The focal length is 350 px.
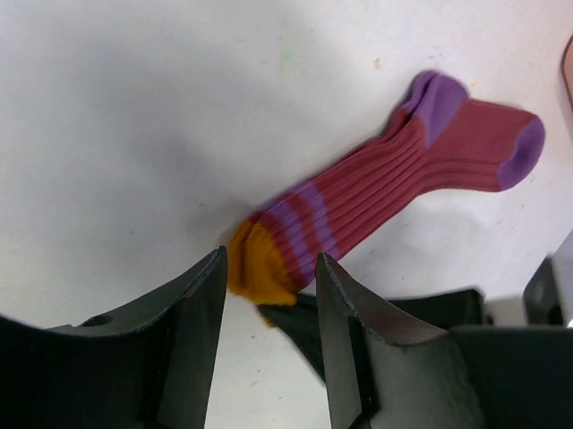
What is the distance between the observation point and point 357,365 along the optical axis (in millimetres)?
64

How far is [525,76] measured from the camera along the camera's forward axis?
0.971 feet

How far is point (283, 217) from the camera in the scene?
8.11 inches

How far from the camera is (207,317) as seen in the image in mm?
112

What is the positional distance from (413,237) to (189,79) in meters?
0.240

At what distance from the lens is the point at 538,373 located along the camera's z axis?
31 mm

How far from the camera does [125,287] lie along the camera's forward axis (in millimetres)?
182

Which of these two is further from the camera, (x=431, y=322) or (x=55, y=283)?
(x=431, y=322)

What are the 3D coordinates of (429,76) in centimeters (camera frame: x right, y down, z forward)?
(9.4, -9.2, 22.6)

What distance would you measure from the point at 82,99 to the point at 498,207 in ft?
1.332

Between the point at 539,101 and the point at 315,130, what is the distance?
0.264 metres

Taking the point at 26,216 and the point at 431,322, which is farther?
the point at 431,322

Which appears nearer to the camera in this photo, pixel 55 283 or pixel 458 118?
pixel 55 283

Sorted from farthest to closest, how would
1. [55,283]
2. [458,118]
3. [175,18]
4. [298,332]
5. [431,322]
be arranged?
[458,118]
[298,332]
[431,322]
[55,283]
[175,18]

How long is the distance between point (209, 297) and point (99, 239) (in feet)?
0.266

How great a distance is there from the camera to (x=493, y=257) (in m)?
0.449

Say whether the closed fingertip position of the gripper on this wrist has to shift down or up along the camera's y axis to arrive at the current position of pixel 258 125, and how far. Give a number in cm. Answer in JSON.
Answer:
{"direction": "up", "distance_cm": 6.5}

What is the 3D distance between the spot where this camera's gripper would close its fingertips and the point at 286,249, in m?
0.067

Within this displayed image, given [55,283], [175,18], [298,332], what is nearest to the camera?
[175,18]

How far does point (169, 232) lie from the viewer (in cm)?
18.1

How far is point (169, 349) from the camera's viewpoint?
7.8 centimetres

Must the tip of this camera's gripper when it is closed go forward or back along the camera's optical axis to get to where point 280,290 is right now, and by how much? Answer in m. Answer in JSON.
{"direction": "forward", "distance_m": 0.066}

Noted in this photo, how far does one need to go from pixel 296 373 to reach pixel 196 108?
9.92 inches

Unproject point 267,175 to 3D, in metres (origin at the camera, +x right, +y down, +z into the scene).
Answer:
(-0.010, -0.023, 0.199)

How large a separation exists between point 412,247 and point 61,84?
290mm

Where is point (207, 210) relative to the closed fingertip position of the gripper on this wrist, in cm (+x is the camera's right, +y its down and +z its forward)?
(-3.6, -2.1, 3.8)

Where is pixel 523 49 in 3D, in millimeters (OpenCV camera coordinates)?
(190, -134, 277)
